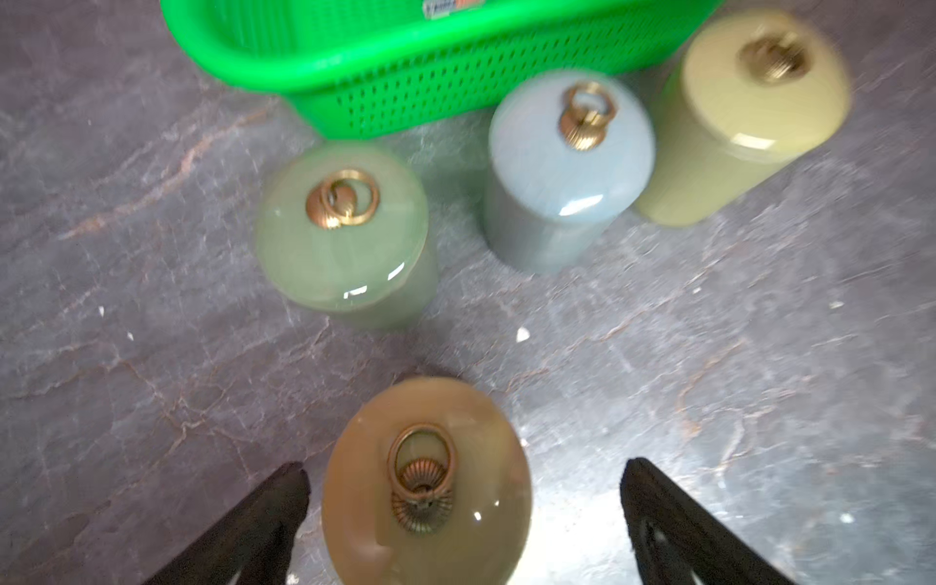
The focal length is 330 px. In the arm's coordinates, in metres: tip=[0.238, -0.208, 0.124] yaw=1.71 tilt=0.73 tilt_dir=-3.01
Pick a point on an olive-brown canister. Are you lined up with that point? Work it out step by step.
Olive-brown canister: pixel (424, 486)
Going straight down, the gripper lands at: (464, 459)
Offset right in the image ≈ -0.014 m
Offset up in the image ≈ -0.007 m
Image right, in the arm's axes = (cos(yaw), sin(yaw)) = (cos(1.71), sin(1.71)) = (-0.139, 0.990)
Image up, in the arm's axes = (-sin(yaw), cos(yaw)) = (-0.990, -0.139)
Move = offset right × image right + offset up × image up = -0.014 × (-0.139, 0.990) + (-0.007) × (-0.990, -0.139) = (0.009, -0.013) m
Goal = tip + move = (0.238, -0.208) + (0.009, -0.013) = (0.247, -0.221) m
Distance to move = √(0.009² + (-0.013)²) = 0.016 m
Lined up (within 0.02 m)? 0.016 < 0.02, so yes
